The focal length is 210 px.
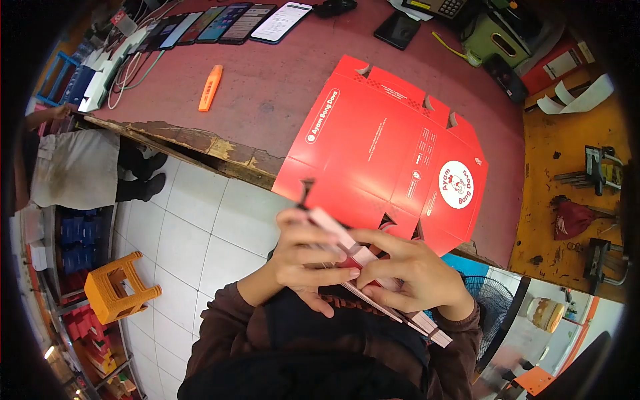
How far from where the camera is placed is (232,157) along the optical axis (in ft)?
1.006

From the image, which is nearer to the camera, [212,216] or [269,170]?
[269,170]

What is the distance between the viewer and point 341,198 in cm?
29.6

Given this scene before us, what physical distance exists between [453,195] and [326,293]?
0.263m

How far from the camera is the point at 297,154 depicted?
0.952 feet

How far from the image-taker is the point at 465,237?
0.302 meters

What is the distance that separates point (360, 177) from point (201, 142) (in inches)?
11.10

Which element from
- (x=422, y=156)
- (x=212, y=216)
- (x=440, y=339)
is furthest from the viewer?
(x=212, y=216)

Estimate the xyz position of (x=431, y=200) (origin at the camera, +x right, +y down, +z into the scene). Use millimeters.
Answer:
(175, -16, 301)

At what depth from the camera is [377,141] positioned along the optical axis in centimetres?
29.7

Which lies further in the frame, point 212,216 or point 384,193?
point 212,216

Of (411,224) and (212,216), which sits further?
(212,216)

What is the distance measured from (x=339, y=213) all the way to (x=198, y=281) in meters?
1.171

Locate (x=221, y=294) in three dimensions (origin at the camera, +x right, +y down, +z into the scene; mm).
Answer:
(-173, 142, 294)

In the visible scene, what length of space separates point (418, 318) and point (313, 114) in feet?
1.065

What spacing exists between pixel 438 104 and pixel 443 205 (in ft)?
0.628

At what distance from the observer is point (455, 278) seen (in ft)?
0.622

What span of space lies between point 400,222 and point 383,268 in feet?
0.446

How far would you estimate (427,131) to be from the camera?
11.90 inches

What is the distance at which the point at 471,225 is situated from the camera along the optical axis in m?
0.303

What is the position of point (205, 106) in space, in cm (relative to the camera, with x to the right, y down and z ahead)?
(-21.7, -19.1, 29.3)

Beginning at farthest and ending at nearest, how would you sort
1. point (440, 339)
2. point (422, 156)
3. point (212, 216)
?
point (212, 216) → point (422, 156) → point (440, 339)

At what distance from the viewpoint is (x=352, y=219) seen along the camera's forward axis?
0.968 feet
